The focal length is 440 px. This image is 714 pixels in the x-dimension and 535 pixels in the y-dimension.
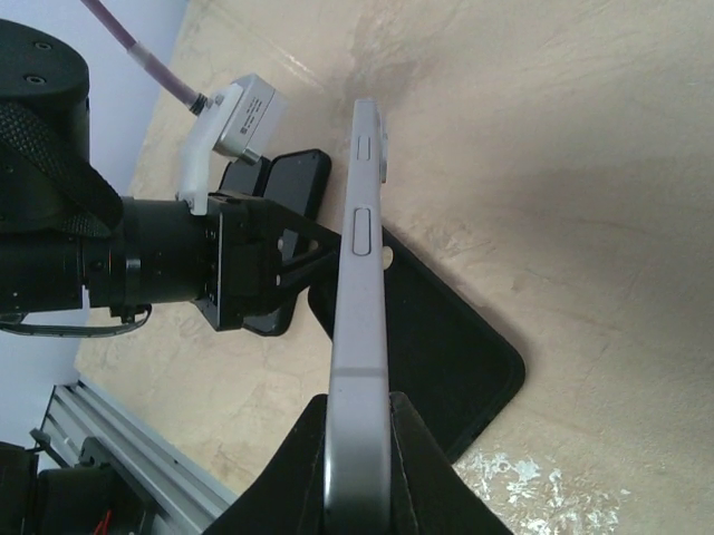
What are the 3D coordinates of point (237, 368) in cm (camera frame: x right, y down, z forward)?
(-9.9, 8.5, 36.0)

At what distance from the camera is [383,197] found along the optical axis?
0.30m

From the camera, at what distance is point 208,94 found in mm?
570

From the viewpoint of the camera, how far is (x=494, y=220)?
23.6cm

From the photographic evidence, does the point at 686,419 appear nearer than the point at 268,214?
Yes

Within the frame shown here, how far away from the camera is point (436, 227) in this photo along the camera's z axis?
10.26 inches

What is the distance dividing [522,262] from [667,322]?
6.7cm

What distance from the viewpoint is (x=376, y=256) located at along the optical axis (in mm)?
100

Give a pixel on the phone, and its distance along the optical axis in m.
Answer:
[363,256], 0.100 m

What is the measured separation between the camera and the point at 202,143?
22.4 centimetres

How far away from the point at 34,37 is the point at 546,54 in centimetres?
24.2

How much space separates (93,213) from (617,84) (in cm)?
24.8

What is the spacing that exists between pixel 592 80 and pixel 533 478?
193mm

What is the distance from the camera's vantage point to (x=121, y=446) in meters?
0.46

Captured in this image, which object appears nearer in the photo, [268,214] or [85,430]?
[268,214]

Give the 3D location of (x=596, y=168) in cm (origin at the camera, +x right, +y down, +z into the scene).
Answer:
(11.4, -4.6, 20.6)

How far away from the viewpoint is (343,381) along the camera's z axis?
0.248 ft

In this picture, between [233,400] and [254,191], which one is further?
[254,191]
